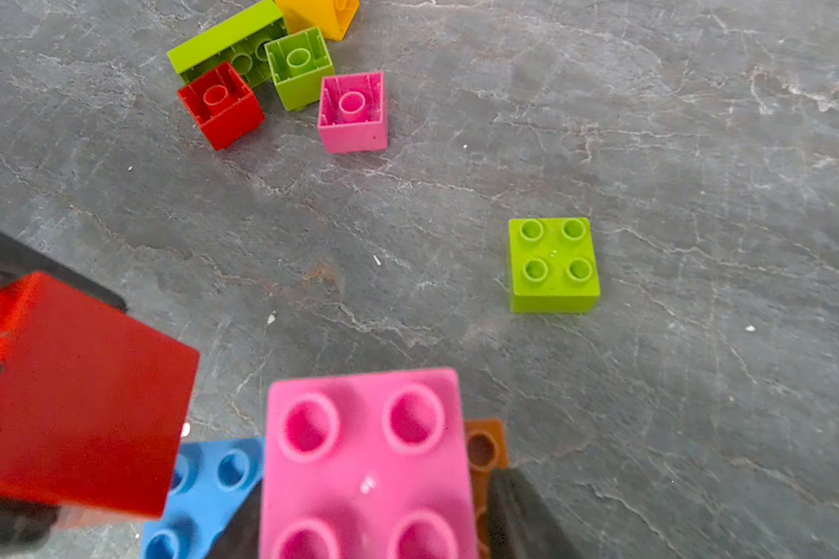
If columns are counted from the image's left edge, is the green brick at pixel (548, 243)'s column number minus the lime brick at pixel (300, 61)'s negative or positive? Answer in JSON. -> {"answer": "positive"}
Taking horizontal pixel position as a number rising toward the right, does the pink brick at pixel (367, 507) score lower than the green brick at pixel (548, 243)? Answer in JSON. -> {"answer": "yes"}
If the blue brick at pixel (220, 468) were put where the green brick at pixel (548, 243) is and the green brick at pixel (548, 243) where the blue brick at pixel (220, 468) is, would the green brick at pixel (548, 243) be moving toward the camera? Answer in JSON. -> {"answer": "yes"}
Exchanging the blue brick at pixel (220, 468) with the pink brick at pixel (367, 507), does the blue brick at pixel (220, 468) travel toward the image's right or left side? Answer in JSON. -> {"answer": "right"}
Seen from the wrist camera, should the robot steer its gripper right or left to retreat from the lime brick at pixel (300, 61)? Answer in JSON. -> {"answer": "right"}
